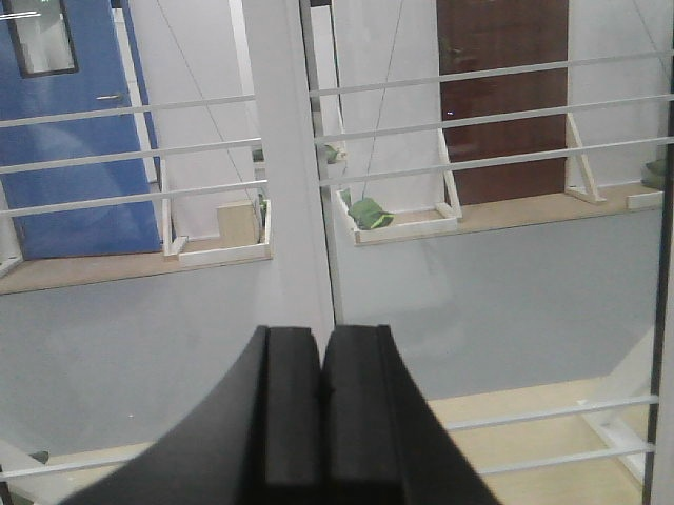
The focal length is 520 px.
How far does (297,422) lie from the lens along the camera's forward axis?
0.268 feet

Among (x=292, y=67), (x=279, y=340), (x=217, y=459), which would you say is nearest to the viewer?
(x=217, y=459)

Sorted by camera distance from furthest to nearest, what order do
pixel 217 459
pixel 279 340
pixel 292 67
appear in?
pixel 292 67, pixel 279 340, pixel 217 459

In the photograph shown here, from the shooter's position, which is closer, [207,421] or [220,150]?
[207,421]

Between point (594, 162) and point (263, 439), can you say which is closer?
point (263, 439)

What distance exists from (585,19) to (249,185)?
58.0 centimetres

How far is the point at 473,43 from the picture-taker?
78.8 cm

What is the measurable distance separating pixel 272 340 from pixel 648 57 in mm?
939

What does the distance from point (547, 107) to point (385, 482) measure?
2.844ft

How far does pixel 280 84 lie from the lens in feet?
2.382

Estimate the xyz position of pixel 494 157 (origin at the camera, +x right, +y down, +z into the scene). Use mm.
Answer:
(275, -120, 827)

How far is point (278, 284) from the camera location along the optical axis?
0.870 m

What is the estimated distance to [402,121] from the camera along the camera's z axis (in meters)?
0.828

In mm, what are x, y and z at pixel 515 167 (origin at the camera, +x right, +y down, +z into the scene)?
(310, -105, 834)

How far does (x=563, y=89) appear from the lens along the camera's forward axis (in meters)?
0.829

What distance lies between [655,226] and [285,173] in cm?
65.4

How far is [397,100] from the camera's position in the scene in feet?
2.678

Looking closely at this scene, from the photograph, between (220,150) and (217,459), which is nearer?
(217,459)

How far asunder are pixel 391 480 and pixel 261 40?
71.4 cm

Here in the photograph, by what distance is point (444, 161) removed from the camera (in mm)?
833

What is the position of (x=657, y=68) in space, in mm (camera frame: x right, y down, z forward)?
(536, -262, 830)

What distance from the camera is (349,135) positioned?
0.802 metres

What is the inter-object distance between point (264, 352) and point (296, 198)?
673 mm
